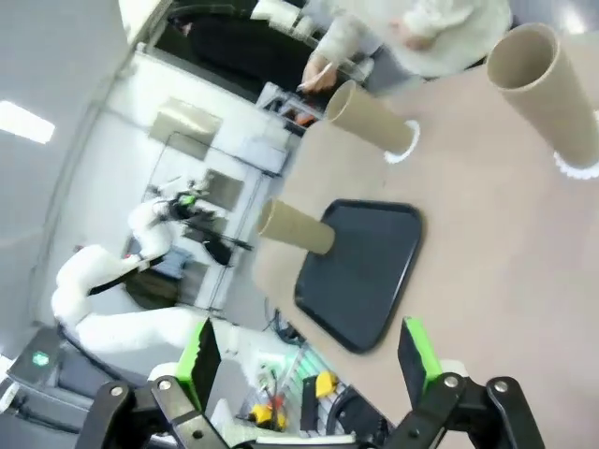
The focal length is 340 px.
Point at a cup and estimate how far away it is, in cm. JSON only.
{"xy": [282, 224], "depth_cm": 67.1}
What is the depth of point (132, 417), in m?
0.089
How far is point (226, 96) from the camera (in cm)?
419.6
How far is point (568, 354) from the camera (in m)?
0.245
